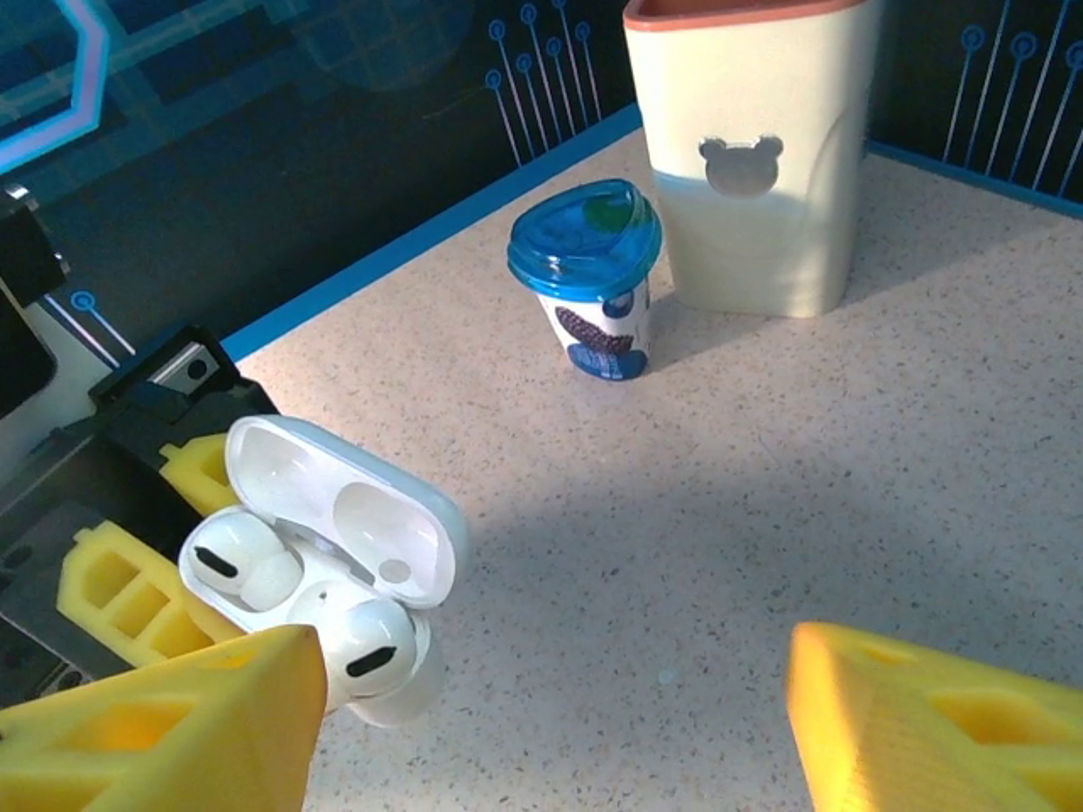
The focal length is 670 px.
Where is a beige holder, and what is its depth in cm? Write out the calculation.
Location: (757, 153)
Edge pixels: (650, 158), (860, 158)
Apparent span = 860 − 650 = 210 px
True span ≈ 12.1 cm
Depth = focal length × true span / apparent span = 670 × 12.1 / 210 = 38.6 cm
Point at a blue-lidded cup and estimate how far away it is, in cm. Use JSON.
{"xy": [588, 279], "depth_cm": 38.7}
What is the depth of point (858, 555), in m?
0.34
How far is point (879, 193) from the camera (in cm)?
52.6
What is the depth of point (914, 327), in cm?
42.7
